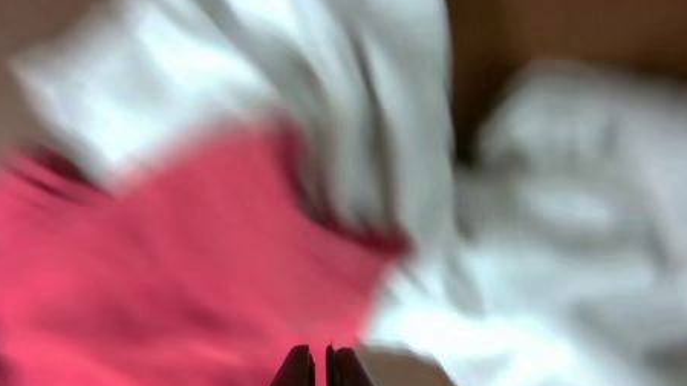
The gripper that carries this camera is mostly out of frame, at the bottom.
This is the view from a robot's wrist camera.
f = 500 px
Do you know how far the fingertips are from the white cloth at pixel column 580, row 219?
Approx. 10.5 centimeters
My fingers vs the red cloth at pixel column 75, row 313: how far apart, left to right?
11.1 centimeters left
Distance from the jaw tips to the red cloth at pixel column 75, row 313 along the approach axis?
Approx. 10.0 centimeters
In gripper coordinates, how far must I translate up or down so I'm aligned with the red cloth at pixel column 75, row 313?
6.8 centimeters down
